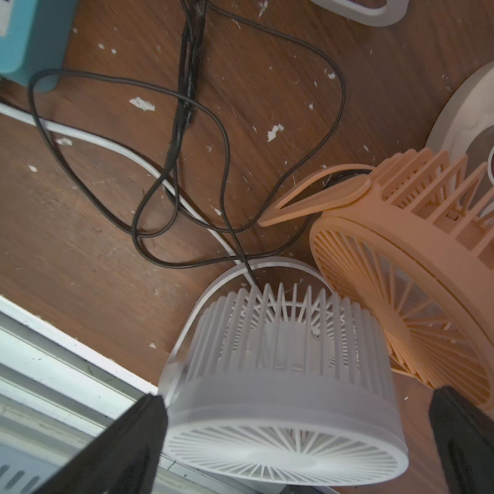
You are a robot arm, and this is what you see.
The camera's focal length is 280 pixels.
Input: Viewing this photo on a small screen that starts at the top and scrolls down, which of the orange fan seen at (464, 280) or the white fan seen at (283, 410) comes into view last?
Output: The white fan
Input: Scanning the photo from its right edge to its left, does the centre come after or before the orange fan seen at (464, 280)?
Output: After
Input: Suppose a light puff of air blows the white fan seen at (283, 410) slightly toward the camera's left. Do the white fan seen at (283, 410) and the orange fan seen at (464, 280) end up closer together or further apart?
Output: Further apart
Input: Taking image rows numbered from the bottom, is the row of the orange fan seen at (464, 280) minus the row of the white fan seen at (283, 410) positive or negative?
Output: Positive
